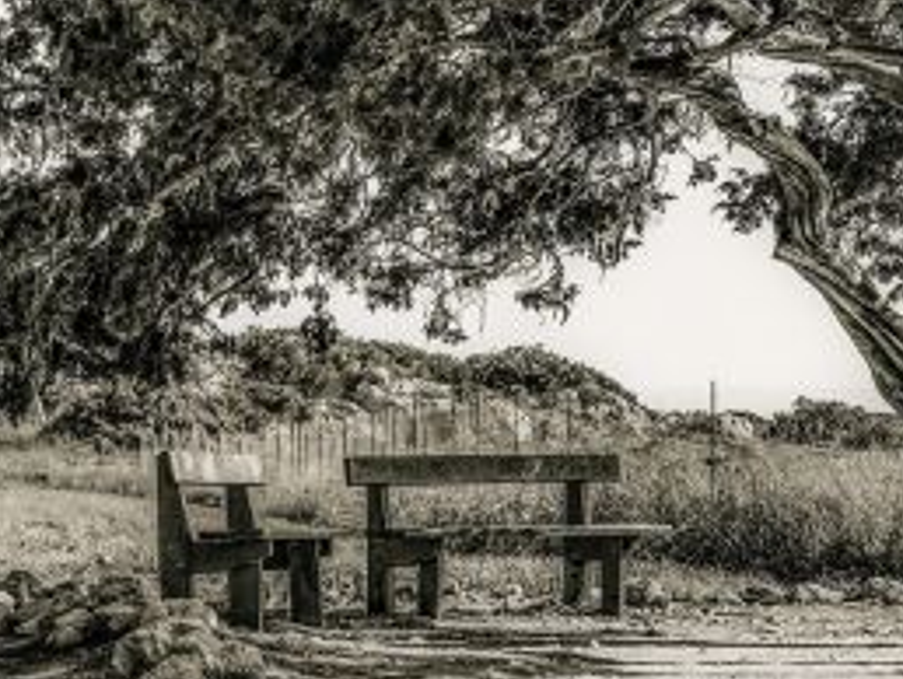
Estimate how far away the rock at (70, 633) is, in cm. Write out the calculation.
Edges: (45, 645), (102, 619)
Actual size ≈ 36.2 cm
Size in the image = sqrt((102 - 45)^2 + (645 - 619)^2) = 63 px
Focal length ≈ 2040 px
Depth = focal length * actual size / size in the image = 2040 * 36.2 / 63 = 1172.2 cm
